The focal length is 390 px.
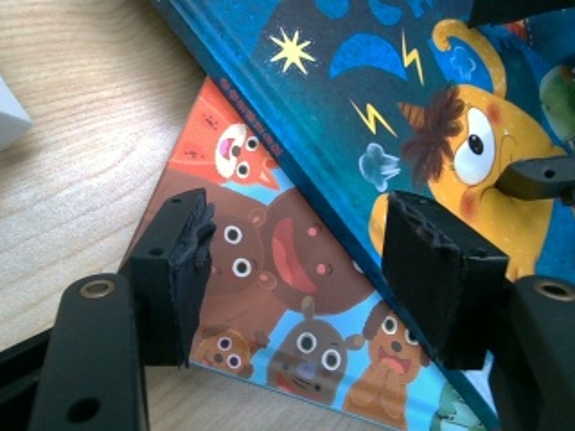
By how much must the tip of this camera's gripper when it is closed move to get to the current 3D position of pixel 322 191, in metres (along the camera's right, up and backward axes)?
(0.009, 0.009, -0.009)

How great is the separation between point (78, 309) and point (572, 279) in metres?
0.181

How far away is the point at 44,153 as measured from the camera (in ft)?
0.373

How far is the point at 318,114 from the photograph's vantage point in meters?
0.128

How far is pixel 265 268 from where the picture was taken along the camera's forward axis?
0.378ft

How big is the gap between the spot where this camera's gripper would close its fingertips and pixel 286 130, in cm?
3.0

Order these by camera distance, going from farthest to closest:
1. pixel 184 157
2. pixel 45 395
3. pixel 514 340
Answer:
pixel 184 157, pixel 514 340, pixel 45 395

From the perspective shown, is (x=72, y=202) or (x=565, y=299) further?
(x=72, y=202)

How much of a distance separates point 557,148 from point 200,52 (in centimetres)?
16.3

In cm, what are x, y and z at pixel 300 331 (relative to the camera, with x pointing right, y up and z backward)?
(0.4, -3.4, -11.6)

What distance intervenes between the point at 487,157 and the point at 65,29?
0.163m

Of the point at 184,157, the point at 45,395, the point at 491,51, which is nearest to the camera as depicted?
the point at 45,395

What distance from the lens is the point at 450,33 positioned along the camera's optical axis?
169mm

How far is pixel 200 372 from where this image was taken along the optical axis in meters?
0.120

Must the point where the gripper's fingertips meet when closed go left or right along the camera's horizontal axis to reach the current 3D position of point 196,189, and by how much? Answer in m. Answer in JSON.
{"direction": "left", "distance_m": 0.028}

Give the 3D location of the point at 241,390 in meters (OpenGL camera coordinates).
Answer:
(-0.015, -0.056, -0.125)

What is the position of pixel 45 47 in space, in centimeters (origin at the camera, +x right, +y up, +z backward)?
(-7.9, 5.5, -12.1)

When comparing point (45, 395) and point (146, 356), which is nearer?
point (45, 395)

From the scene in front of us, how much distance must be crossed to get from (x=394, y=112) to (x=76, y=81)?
0.110 metres

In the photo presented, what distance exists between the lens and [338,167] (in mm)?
126

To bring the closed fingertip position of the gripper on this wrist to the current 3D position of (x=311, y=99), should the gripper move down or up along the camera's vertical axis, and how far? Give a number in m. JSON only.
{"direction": "up", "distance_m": 0.040}

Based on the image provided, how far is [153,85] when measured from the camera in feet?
0.441

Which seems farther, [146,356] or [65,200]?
[65,200]

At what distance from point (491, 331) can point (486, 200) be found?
9.2 cm

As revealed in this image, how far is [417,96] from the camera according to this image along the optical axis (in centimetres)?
15.0

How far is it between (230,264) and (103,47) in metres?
0.088

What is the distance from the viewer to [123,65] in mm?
131
